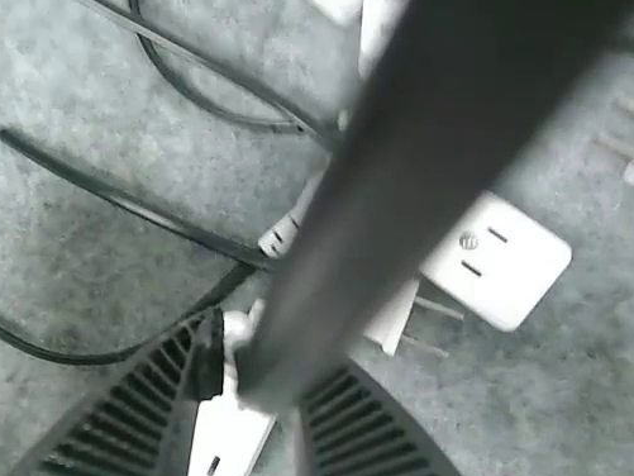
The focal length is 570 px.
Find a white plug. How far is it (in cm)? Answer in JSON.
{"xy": [497, 261], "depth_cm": 16.4}
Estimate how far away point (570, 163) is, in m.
0.182
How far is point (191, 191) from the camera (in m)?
0.202
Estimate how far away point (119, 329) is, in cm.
19.8
